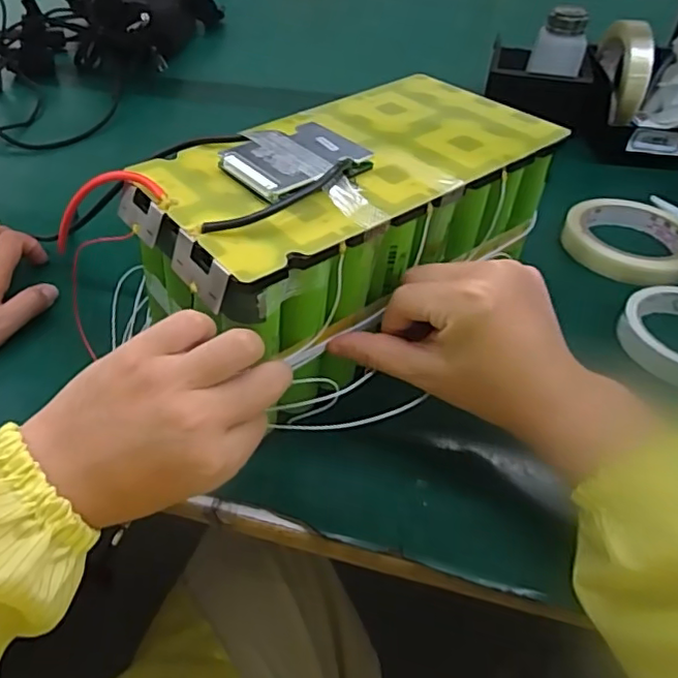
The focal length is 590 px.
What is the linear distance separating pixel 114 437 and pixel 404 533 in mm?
179

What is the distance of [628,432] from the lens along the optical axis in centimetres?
33.2

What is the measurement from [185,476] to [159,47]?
2.437 ft

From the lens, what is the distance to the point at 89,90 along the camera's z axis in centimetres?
74.0

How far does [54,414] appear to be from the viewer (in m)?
0.272

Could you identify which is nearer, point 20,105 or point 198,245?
point 198,245

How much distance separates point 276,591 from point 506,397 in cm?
31.8

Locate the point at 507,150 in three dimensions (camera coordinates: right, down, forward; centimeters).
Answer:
(10.6, -12.4, 39.8)

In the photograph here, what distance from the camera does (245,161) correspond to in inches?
13.70

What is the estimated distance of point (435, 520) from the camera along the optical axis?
0.373 metres

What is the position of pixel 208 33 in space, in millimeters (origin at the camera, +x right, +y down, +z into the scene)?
(-215, -506, 905)

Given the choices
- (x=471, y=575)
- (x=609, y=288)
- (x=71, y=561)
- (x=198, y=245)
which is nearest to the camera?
(x=71, y=561)

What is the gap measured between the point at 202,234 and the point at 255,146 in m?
0.089

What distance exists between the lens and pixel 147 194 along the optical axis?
0.332 meters

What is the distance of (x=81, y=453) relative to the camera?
0.865 ft

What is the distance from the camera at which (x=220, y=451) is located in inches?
10.65

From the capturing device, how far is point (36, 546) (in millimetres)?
249

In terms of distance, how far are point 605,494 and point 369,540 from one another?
120mm

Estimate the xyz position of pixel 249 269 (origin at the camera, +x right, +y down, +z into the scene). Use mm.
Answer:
(-46, -36, 292)

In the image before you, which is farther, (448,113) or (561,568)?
(448,113)

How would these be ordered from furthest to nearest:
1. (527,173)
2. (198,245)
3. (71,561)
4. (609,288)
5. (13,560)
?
(609,288)
(527,173)
(198,245)
(71,561)
(13,560)

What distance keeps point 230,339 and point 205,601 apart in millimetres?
353

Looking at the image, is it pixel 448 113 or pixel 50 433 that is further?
pixel 448 113
